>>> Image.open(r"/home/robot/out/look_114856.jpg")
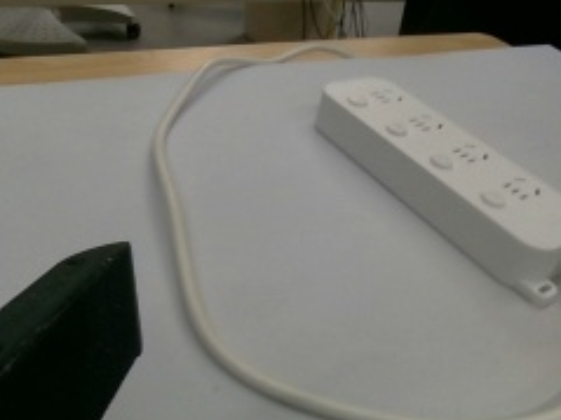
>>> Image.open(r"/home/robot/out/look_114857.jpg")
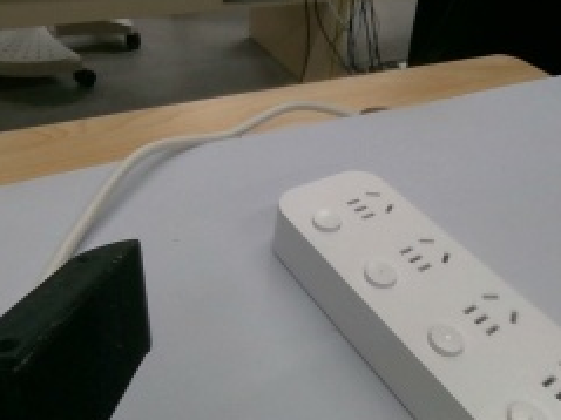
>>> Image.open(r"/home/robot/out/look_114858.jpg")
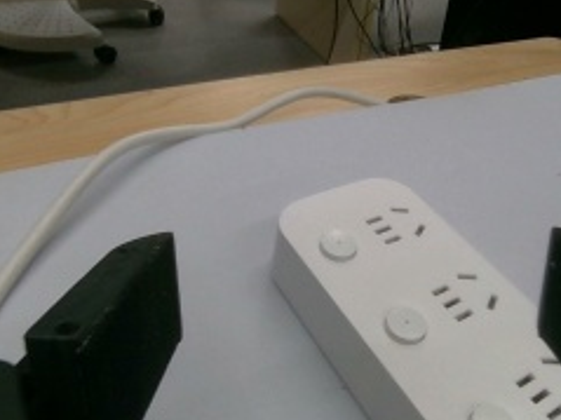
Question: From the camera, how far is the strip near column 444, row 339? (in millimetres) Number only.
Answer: 168

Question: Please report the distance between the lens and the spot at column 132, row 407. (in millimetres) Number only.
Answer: 78

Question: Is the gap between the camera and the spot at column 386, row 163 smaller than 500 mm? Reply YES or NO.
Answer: YES

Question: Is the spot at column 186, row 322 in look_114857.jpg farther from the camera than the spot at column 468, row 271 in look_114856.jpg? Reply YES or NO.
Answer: NO

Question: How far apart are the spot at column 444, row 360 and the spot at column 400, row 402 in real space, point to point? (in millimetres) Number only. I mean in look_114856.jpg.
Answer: 35

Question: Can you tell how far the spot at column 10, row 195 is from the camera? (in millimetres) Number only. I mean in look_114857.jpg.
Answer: 300

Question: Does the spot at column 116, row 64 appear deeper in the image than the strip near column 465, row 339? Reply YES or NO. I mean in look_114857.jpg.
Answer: YES

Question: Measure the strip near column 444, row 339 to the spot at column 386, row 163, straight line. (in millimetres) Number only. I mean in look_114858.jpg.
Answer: 142

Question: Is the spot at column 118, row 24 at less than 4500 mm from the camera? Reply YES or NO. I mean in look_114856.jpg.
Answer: YES

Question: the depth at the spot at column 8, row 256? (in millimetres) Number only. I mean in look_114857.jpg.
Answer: 264

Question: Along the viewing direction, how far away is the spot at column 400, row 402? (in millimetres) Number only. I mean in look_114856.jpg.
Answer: 213

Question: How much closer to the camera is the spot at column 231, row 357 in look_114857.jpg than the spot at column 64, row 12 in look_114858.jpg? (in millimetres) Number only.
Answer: 1329

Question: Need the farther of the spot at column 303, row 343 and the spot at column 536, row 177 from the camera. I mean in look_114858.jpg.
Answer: spot at column 536, row 177

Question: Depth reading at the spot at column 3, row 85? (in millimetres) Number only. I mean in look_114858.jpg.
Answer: 1476

